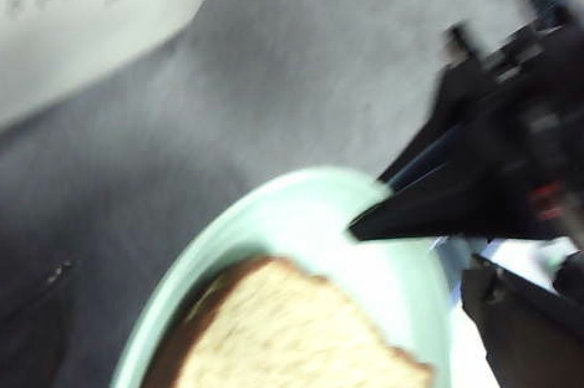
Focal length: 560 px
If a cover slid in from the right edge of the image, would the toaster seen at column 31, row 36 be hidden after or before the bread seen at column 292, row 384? after
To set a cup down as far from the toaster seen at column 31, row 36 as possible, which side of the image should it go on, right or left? right
